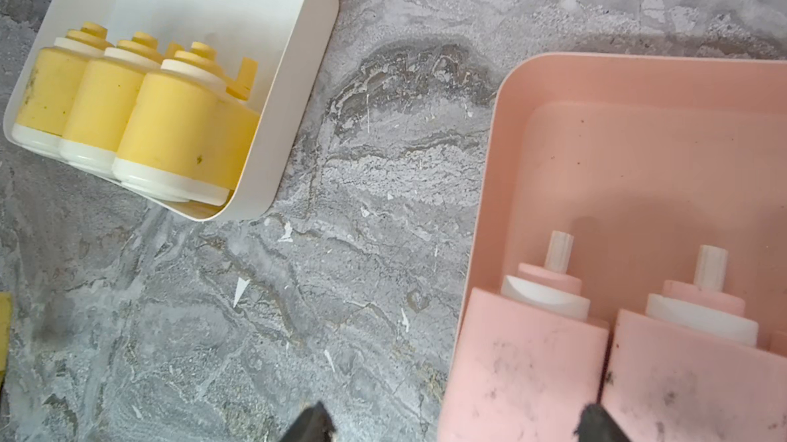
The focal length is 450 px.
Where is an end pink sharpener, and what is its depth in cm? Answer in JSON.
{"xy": [527, 369], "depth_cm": 15.7}
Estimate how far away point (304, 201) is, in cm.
30.2
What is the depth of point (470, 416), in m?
0.160
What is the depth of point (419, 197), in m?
0.275
